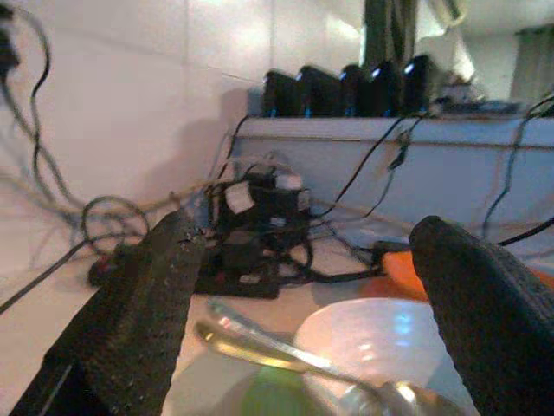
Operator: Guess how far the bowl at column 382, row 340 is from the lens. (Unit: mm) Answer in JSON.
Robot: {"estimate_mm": 266}
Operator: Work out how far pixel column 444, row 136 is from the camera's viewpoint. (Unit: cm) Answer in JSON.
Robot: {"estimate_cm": 51.8}
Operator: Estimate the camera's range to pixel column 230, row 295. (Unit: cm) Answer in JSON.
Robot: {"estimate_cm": 43.2}
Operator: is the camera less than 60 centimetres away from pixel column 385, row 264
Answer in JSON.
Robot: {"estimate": true}
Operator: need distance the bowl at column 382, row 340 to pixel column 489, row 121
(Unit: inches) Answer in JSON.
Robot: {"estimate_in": 14.7}
